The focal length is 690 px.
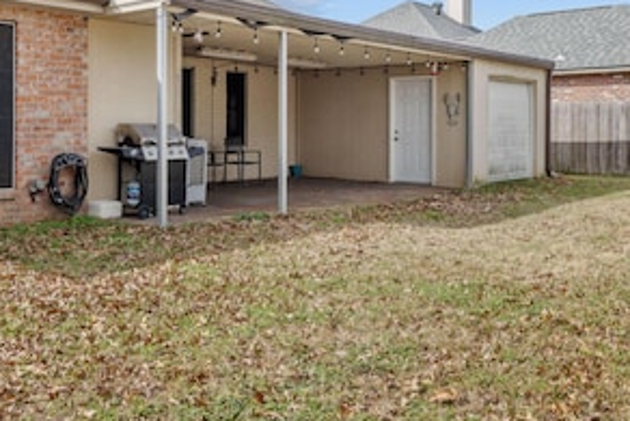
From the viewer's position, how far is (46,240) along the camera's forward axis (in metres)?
7.38

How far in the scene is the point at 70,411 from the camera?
11.2 feet

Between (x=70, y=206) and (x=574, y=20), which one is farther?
(x=574, y=20)

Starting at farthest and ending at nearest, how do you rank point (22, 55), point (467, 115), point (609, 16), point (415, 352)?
point (609, 16)
point (467, 115)
point (22, 55)
point (415, 352)

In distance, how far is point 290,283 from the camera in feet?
19.2

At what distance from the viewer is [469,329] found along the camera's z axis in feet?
15.4

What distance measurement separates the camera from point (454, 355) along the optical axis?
4.23 m

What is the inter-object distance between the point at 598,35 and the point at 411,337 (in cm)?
1890

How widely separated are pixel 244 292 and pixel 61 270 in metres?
1.77

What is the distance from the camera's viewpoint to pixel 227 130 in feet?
45.8

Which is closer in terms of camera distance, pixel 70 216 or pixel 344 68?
pixel 70 216

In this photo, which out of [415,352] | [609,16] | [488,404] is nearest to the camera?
[488,404]

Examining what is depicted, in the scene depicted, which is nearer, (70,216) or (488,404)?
(488,404)

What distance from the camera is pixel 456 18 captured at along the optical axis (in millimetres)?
27133

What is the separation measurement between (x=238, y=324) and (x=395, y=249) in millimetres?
2965

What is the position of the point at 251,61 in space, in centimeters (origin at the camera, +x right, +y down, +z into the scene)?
(-132, -308, 1382)

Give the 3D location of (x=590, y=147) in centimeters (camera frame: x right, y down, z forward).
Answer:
(685, -161, 1733)

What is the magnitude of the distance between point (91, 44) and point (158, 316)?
5162 mm

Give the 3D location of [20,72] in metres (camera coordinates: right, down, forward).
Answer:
(-3.56, -1.67, 8.02)

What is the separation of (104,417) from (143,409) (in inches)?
7.4

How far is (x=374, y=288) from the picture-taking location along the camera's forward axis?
18.9 feet

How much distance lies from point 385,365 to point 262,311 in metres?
1.28

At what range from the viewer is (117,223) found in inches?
335
